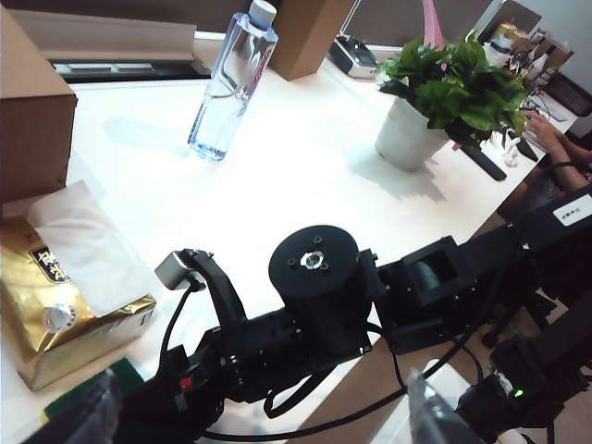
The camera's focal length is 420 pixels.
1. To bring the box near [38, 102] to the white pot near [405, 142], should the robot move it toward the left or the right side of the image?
right
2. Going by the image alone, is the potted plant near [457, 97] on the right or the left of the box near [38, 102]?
right
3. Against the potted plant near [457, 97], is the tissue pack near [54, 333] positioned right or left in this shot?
left
